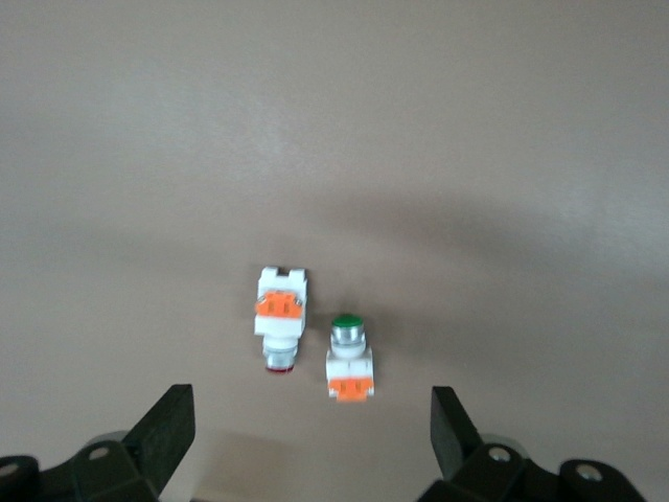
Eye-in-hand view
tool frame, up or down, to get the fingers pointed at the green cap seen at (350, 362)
In the tool frame, pointing straight at the green cap seen at (350, 362) requires the gripper to move down.

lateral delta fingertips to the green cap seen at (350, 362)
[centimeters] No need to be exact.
Roughly 2 centimeters right for the green cap seen at (350, 362).

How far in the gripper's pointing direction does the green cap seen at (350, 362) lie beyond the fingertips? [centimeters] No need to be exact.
I'd say 15 centimeters.

